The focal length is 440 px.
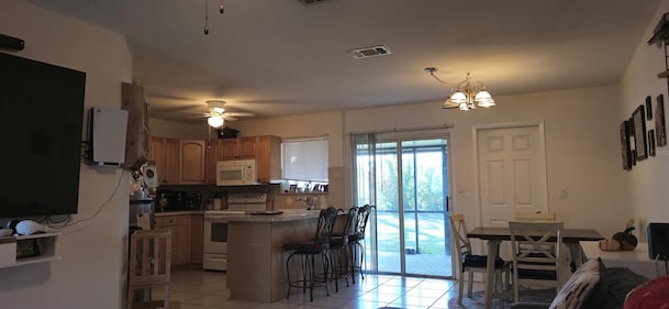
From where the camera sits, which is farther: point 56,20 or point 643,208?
point 643,208

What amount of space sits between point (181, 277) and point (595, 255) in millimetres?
5260

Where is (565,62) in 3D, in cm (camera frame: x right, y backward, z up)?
(222, -419, 89)

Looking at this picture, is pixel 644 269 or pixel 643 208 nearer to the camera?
pixel 644 269

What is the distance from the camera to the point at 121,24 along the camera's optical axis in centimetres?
312

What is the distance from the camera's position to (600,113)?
5173 millimetres

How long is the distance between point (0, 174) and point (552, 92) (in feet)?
18.1

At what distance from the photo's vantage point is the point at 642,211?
13.8ft

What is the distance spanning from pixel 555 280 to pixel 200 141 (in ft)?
18.4

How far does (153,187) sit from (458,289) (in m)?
4.29

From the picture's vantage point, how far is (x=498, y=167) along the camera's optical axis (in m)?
5.68

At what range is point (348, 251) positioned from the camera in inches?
242

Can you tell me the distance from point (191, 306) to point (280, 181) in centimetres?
277

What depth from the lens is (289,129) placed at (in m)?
6.96

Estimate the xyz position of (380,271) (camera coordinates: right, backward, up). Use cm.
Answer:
(66, -626, -167)

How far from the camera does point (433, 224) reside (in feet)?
20.9

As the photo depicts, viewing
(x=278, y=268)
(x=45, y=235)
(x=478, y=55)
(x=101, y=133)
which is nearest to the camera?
(x=45, y=235)

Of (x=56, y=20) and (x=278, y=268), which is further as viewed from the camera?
(x=278, y=268)

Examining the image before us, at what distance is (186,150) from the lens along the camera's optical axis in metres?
7.24

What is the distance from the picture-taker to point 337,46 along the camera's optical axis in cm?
363

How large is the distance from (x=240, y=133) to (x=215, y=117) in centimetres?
171

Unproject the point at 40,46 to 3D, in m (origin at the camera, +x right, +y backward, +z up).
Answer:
(-1.93, -2.85, 0.70)

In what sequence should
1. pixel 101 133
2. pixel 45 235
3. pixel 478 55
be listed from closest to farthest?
1. pixel 45 235
2. pixel 101 133
3. pixel 478 55
